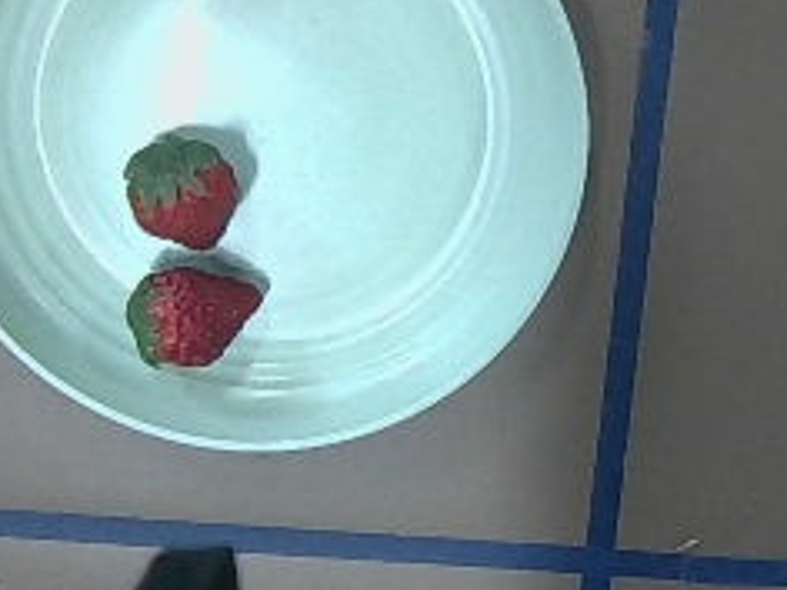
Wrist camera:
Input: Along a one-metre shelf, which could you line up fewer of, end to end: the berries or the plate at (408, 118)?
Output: the plate
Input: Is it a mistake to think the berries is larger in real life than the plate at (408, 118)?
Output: yes
